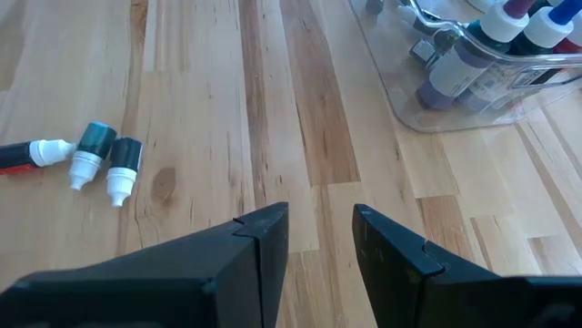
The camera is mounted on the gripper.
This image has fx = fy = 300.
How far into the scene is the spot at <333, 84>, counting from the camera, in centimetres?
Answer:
28.7 cm
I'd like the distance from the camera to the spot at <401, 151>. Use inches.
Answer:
10.5 in
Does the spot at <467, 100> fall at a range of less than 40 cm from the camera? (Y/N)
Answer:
Y
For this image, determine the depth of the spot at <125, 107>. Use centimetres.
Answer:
24.3 cm
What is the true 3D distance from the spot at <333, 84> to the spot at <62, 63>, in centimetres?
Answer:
24.0 cm
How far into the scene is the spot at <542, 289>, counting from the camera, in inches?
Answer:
1.4 in
